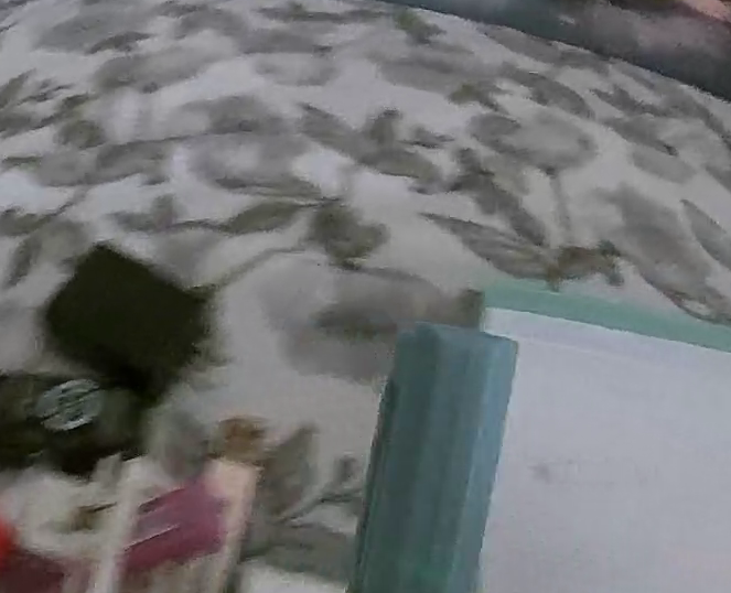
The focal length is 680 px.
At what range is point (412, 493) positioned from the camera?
8.8 centimetres

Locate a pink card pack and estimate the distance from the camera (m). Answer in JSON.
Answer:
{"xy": [180, 523], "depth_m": 0.187}

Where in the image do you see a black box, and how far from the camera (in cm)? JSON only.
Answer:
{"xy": [121, 323], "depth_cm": 22.6}

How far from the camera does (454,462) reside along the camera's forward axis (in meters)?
0.089

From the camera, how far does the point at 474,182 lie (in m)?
0.328

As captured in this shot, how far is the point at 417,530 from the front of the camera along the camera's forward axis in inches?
3.43

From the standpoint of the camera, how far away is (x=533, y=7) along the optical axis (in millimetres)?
416

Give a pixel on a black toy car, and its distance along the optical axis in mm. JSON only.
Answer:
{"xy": [39, 411], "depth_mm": 202}

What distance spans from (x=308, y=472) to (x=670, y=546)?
0.468 ft

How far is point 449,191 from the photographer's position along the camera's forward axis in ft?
1.056

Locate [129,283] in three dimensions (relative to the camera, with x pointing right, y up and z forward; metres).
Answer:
(-0.085, 0.007, 0.235)

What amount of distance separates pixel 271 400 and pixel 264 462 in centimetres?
2.4

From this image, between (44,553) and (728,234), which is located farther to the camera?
(728,234)

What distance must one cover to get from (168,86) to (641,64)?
12.30 inches

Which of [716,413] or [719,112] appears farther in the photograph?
[719,112]

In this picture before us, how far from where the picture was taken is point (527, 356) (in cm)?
26.8

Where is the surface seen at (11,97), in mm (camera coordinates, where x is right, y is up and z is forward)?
(-192, 119, 329)

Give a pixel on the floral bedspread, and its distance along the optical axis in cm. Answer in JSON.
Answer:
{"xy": [160, 130], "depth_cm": 32.0}

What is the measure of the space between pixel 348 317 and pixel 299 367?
3.0cm

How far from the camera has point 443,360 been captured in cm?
9.3

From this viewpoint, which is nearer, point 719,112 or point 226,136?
point 226,136
